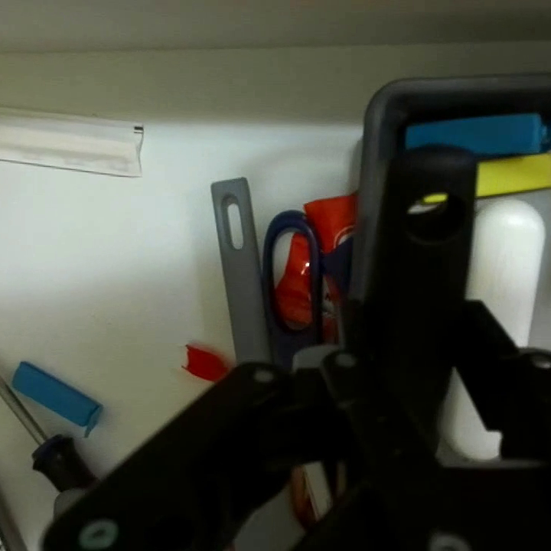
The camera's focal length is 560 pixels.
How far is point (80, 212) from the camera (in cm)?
31.1
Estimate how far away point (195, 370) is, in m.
0.303
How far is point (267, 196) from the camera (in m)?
0.282
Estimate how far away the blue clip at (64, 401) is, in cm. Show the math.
True size ≈ 5.8 cm
Endpoints: (17, 369), (96, 422)
Size in pixels = √((96 - 17)² + (422 - 369)²) = 95 px
Depth = focal length · true size / size in pixels = 560 · 5.8 / 95 = 34.2 cm
